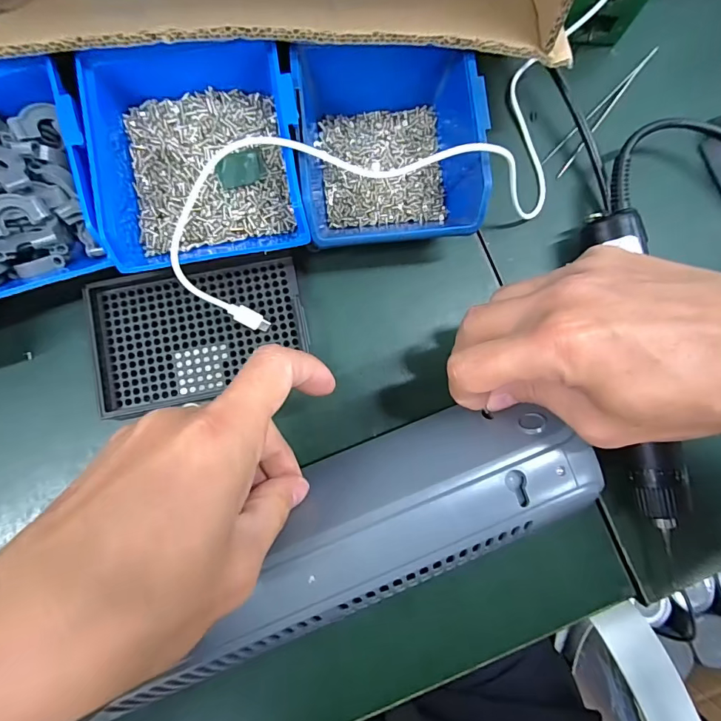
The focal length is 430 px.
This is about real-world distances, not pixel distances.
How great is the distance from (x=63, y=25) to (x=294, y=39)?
0.13 metres

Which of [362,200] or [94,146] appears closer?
[94,146]

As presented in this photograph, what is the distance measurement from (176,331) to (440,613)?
0.25 meters

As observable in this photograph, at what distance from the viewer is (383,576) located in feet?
0.69

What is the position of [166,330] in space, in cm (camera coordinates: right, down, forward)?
(-12.9, -2.0, 28.7)

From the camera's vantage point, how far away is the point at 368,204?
30.1 centimetres

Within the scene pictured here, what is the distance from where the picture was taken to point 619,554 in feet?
0.96

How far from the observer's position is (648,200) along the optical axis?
341mm

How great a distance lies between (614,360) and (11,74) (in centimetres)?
36.8

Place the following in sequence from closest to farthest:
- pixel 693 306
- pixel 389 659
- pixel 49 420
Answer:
1. pixel 693 306
2. pixel 389 659
3. pixel 49 420

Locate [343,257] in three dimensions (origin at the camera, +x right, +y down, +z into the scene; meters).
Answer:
(-0.012, -0.075, 0.311)

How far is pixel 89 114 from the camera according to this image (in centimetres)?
25.0

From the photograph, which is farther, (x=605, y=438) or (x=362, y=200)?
(x=362, y=200)

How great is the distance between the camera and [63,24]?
24.5cm

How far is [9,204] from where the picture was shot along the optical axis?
0.27 m

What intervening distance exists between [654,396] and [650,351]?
18 mm

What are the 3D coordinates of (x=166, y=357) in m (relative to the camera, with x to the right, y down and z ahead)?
(-0.127, -0.002, 0.283)

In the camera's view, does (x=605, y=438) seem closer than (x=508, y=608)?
Yes

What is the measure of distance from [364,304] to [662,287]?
181 mm

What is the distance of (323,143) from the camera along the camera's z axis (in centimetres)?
30.7

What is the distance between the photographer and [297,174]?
9.76 inches

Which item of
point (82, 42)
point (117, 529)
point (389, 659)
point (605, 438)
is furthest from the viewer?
point (389, 659)
